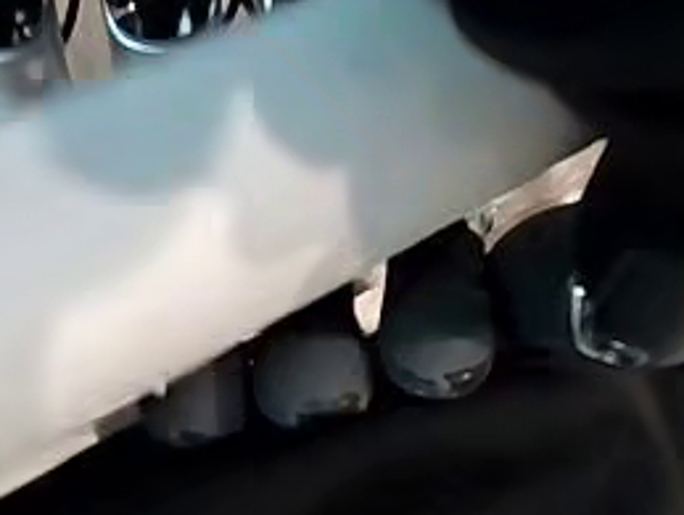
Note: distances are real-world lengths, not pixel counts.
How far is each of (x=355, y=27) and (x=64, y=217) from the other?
3.3 centimetres

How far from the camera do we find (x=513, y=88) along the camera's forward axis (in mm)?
90

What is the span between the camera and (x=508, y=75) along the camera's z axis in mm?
89

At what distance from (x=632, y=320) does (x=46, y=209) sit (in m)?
0.065

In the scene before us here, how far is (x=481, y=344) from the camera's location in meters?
0.108

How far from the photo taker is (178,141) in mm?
75

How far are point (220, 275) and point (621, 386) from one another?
0.070 m

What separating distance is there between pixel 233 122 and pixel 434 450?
0.059 m

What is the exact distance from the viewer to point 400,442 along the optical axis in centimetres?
11.3

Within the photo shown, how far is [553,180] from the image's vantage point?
11.6cm

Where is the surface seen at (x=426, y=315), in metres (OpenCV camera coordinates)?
(0.011, 0.008, 0.108)

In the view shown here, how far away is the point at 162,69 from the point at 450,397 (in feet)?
0.196

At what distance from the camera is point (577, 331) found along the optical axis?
10.3 cm

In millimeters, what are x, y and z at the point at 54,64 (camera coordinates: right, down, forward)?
(-36, -24, 107)

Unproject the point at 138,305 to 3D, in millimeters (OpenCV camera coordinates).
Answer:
(-19, 4, 77)

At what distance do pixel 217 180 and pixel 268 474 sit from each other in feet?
0.157

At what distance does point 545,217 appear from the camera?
11.0cm

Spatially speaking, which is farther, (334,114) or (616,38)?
(334,114)

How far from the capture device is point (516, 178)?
3.87 inches
